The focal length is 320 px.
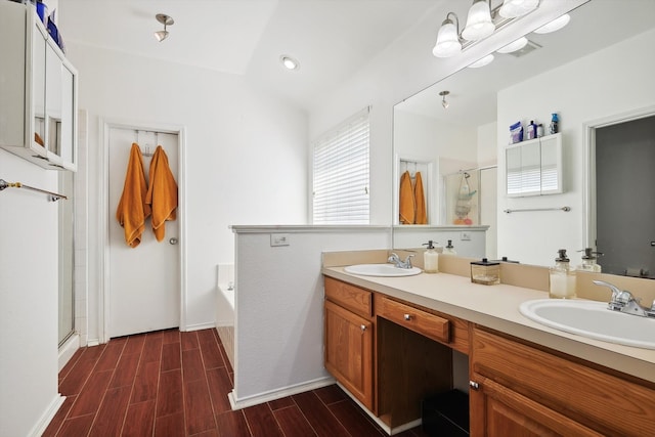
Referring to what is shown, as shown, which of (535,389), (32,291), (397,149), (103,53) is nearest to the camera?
(535,389)

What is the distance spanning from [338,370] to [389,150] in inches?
63.0

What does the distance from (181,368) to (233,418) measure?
0.83m

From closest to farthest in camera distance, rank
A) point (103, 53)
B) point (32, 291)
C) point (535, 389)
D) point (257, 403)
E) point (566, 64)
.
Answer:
point (535, 389) < point (566, 64) < point (32, 291) < point (257, 403) < point (103, 53)

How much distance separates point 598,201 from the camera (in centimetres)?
125

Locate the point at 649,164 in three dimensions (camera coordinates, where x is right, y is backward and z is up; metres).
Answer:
(1.10, -1.09, 0.19)

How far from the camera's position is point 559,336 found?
0.84 metres

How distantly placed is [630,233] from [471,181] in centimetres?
78

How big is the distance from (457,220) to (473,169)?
32 cm

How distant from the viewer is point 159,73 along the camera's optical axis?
3.16 metres

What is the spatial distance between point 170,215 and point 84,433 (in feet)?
6.41

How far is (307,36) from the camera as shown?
2.58m

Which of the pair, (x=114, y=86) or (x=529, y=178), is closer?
(x=529, y=178)

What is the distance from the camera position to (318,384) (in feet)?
7.07

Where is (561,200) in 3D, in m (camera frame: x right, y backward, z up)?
(1.01, -1.37, 0.08)

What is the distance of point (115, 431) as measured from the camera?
1.69 meters

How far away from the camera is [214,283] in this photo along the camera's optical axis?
3348mm

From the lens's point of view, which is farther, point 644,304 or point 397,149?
point 397,149

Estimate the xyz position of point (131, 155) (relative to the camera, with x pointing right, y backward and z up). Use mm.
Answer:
(-1910, -3100, 618)

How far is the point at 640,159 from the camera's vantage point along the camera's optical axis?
1115mm

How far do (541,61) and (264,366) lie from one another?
2.21 metres

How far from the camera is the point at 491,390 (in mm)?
1032
